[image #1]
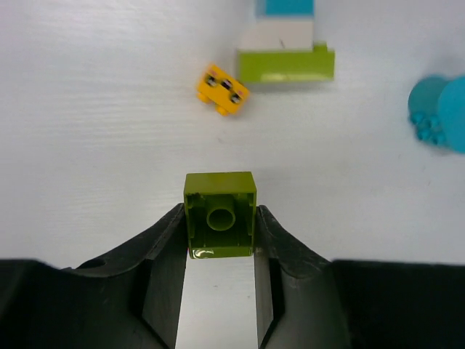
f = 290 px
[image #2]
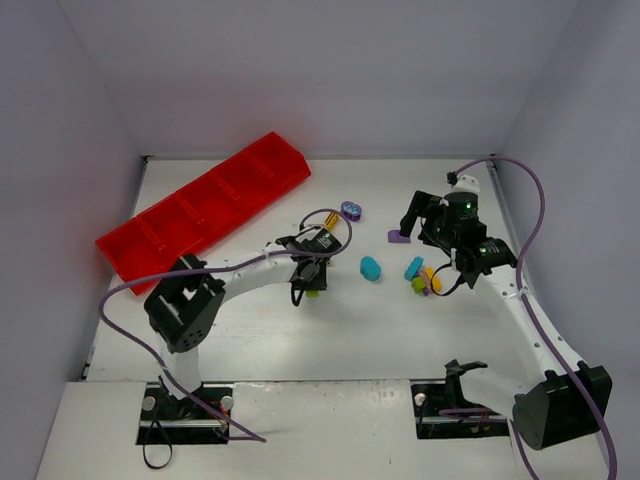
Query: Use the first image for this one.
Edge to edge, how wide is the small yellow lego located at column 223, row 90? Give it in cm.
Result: 2 cm
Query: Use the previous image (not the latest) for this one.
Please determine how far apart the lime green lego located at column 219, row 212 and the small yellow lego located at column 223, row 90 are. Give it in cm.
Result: 9 cm
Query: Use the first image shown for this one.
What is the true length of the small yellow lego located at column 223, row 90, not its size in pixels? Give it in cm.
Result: 3 cm
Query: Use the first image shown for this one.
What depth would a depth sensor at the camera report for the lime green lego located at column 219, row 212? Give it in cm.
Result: 14 cm
